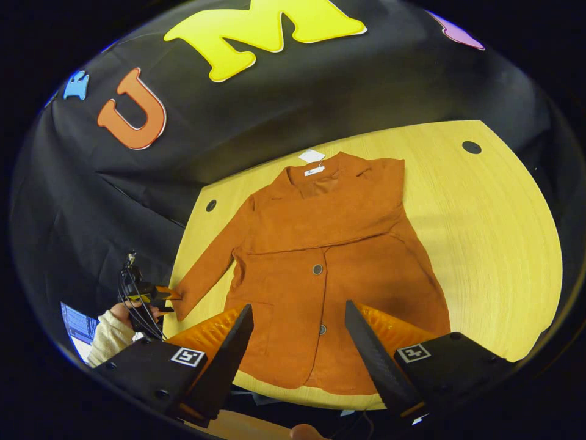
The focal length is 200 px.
I'd like the distance from the camera to the spot at <423, 134>. Give it in centimetres. Return JSON. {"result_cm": 41.0}
Distance of the spot at <409, 106> from the lens (centimetres)? Return JSON. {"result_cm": 37.1}
Quick one: depth of the spot at <363, 176> (centimetres)? Return JSON. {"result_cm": 41.4}
Give me the range from the camera to the spot at <428, 180>. Give it in centimetres. Return JSON. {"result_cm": 34.1}
Judge whether the spot at <238, 149> lies more than 130 cm away from the camera. Return JSON. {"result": false}
Depth reading at the spot at <435, 184> (centimetres)? Return JSON. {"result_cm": 32.8}
What's the z-distance of the spot at <325, 197> from the camera (centimetres)? Return JSON. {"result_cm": 43.3}
